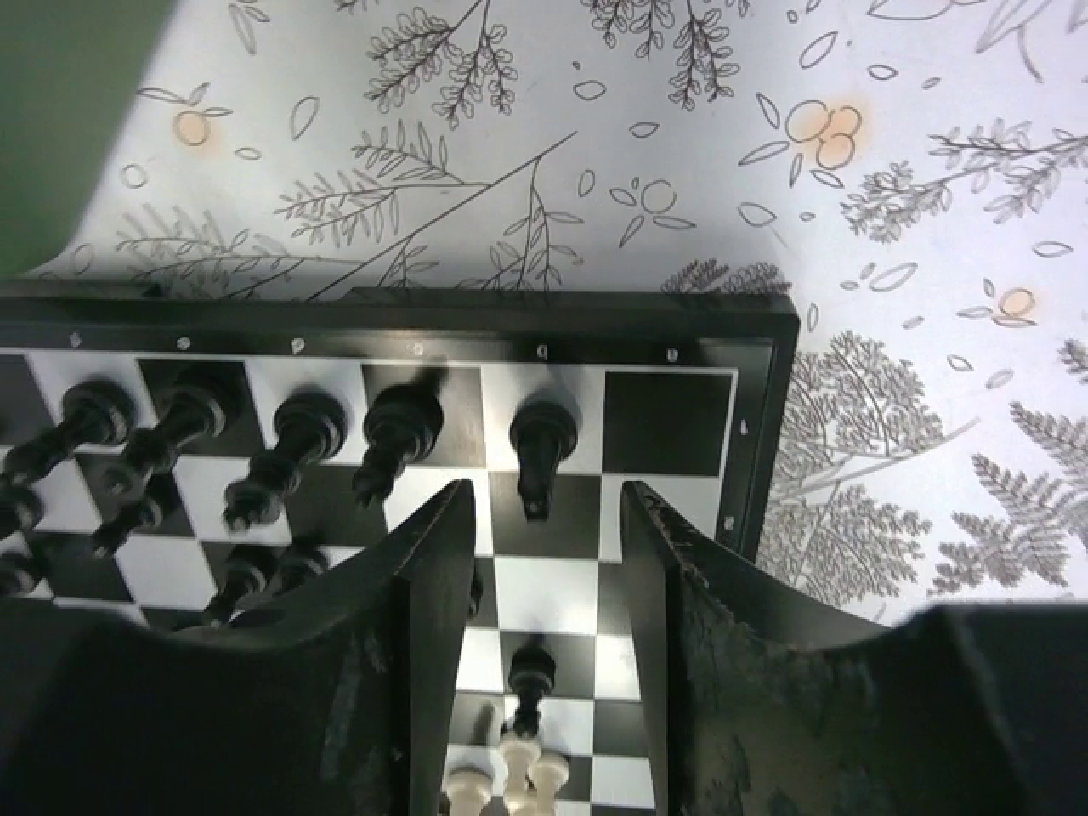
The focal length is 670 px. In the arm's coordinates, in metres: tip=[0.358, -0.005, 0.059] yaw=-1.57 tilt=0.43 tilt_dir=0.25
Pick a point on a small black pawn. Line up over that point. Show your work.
Small black pawn: pixel (541, 429)
Going straight down, the gripper lands at: (550, 468)
Gap right in the image: about -0.003 m
Gap up in the image: about 0.007 m
Image right, in the arm's axes = (cos(yaw), sin(yaw)) = (cos(-1.57), sin(-1.57)) = (0.001, -1.000)
Image up, in the arm's axes = (-sin(yaw), cos(yaw)) = (1.000, 0.001)
Move = gap right * image right + gap up * image up = -0.003 * (0.001, -1.000) + 0.007 * (1.000, 0.001) = (0.007, 0.003) m
Target = tip + move = (0.358, -0.005) + (0.007, 0.003) = (0.365, -0.002) m
Distance to move = sqrt(0.007^2 + 0.003^2) = 0.008 m
Already lined up (within 0.02 m)? 0.008 < 0.02, so yes
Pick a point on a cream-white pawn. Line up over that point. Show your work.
Cream-white pawn: pixel (466, 786)
Going straight down, the gripper lands at: (550, 468)
Gap right in the image: about -0.037 m
Gap up in the image: about -0.157 m
Image right, in the arm's axes = (cos(yaw), sin(yaw)) = (cos(-1.57), sin(-1.57)) = (0.001, -1.000)
Image up, in the arm's axes = (-sin(yaw), cos(yaw)) = (1.000, 0.001)
Move = gap right * image right + gap up * image up = -0.037 * (0.001, -1.000) + (-0.157) * (1.000, 0.001) = (-0.157, 0.037) m
Target = tip + move = (0.358, -0.005) + (-0.157, 0.037) = (0.201, 0.032) m
Distance to move = sqrt((-0.157)^2 + 0.037^2) = 0.161 m
Already lined up (within 0.02 m)? 0.161 >= 0.02, so no
